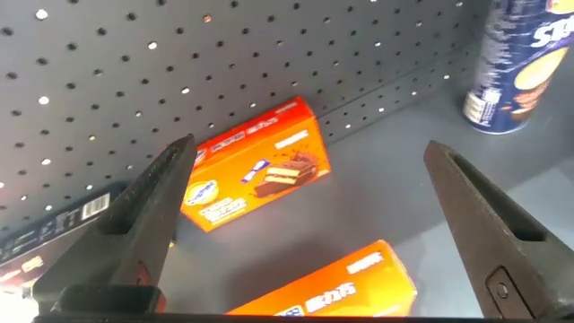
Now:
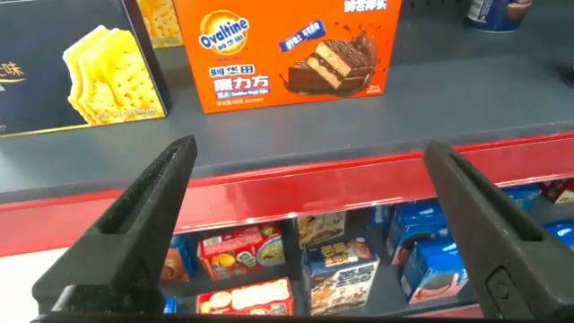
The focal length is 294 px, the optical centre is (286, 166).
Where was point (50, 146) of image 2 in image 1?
out of view
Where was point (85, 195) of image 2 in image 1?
out of view
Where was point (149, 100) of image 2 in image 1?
out of view
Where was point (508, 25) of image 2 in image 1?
[513, 125]
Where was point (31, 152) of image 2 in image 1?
out of view
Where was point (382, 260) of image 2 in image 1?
out of view
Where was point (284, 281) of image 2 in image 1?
out of view
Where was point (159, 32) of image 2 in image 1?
hidden
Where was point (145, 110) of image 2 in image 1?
out of view
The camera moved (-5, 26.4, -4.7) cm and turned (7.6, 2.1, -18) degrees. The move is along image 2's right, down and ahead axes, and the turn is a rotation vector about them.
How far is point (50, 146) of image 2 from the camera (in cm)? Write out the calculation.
Match in image 1: out of view, so can't triangulate
Estimated depth ≈ 24.5 cm
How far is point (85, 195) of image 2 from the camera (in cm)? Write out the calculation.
Match in image 1: out of view, so can't triangulate
Estimated depth ≈ 21.3 cm
